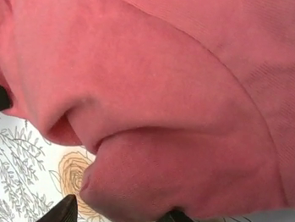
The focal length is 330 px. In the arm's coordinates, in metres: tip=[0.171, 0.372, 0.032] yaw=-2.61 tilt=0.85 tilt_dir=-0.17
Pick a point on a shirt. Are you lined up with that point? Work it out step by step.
Shirt: at (169, 165)
Spot straight below the gripper: (115, 203)
Offset right in the picture: about 0.030 m
Offset up in the picture: about 0.027 m
Picture right, in the arm's axes = (cos(yaw), sin(yaw)) = (cos(-2.61), sin(-2.61)) = (-0.862, -0.507)
Picture up, in the arm's axes = (-sin(yaw), cos(yaw)) = (0.507, -0.862)
Move = offset right * picture right + offset up * picture up = 0.030 * (-0.862, -0.507) + 0.027 * (0.507, -0.862) = (-0.012, -0.038) m
Goal = tip + move = (0.171, 0.372) + (-0.012, -0.038) = (0.159, 0.334) m
Distance to move = sqrt((-0.012)^2 + (-0.038)^2) = 0.040 m
Lined up (within 0.02 m)? 0.040 >= 0.02, so no
